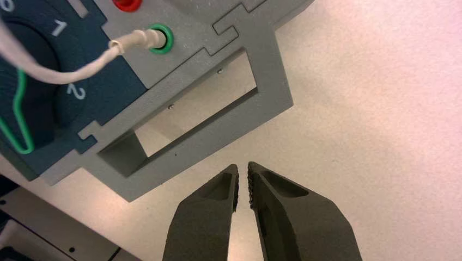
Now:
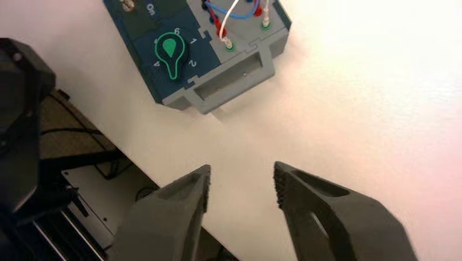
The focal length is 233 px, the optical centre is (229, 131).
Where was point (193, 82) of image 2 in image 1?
[93, 137]
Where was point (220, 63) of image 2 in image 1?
[145, 89]
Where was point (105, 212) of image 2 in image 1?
[71, 242]
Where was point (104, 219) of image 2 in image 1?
[71, 249]
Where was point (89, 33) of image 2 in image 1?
out of view
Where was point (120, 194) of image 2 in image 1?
hidden
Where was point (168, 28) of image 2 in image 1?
out of view
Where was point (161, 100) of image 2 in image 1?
[39, 177]
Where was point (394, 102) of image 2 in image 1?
out of view
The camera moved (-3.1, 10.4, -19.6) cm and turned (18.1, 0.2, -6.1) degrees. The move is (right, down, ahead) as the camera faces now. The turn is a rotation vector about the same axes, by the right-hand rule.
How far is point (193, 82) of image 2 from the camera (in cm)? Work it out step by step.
Same point in image 1: (93, 137)
Lens distortion: small
Corrected for the turn = (93, 137) rotated by (-18.1, -0.2, 6.1) degrees = (81, 198)
Parallax in y = 198 - 82 = 116 px
Pixels from centre = 198 - 131 = 67 px
Depth = (focal length · move down - pixels from centre · move ahead) / parallax = (233 · 10.4 - 67 · (-19.6)) / 116 = (2423.2 - (-1313.2)) / 116 = 3736.4 / 116 = 32.2 cm
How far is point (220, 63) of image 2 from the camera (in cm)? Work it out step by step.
Same point in image 1: (145, 89)
Lens distortion: small
Corrected for the turn = (145, 89) rotated by (-18.1, -0.2, 6.1) degrees = (146, 154)
Parallax in y = 154 - 63 = 91 px
Pixels from centre = 154 - 131 = 23 px
Depth = (focal length · move down - pixels from centre · move ahead) / parallax = (233 · 10.4 - 23 · (-19.6)) / 91 = (2423.2 - (-450.8)) / 91 = 2874 / 91 = 31.6 cm
